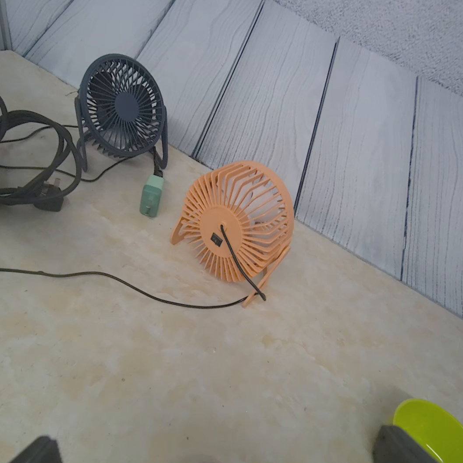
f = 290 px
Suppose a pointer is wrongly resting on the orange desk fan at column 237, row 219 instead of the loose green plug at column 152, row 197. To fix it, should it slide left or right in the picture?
left
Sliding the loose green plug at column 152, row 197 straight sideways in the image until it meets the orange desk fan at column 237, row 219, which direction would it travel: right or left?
right
